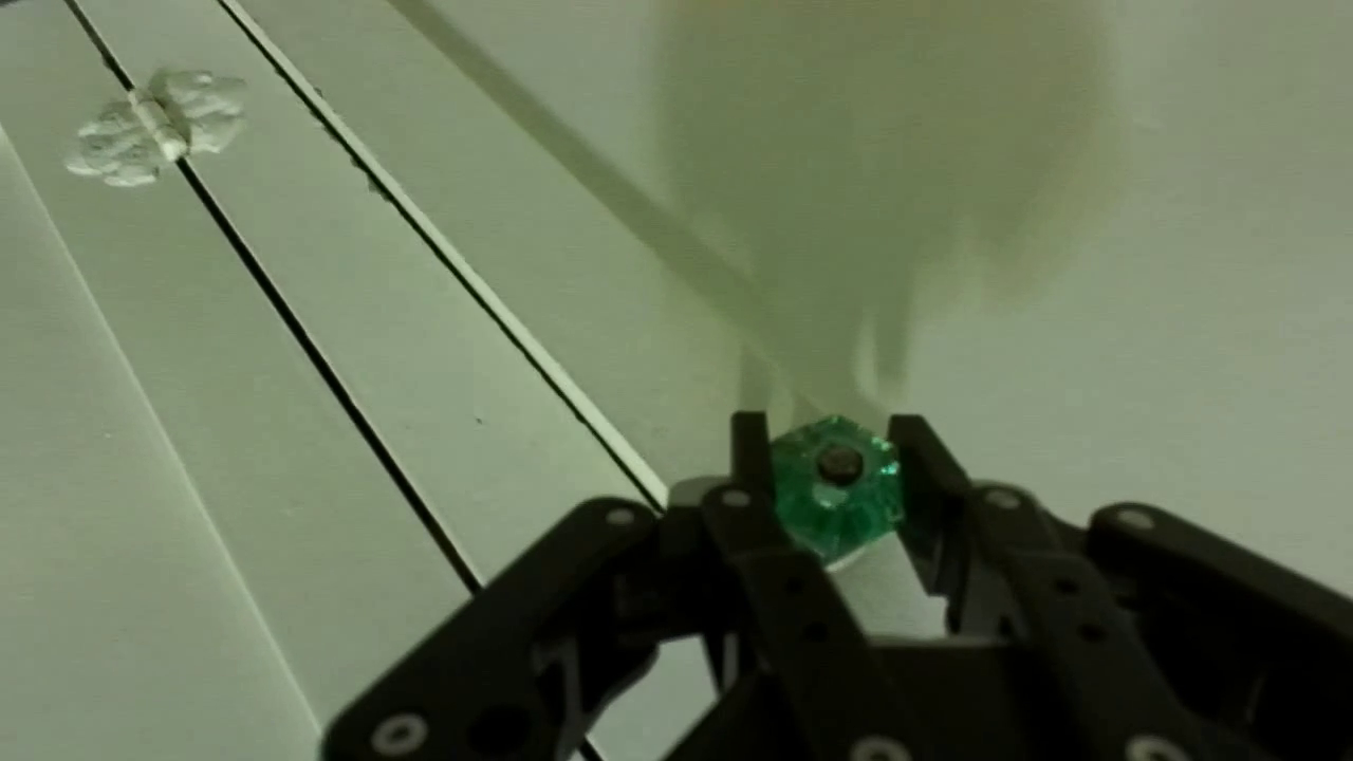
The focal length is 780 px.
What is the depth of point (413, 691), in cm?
8.5
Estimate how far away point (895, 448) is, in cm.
16.0
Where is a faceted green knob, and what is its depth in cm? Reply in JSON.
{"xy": [834, 502], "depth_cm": 15.0}
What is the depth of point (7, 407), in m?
0.23
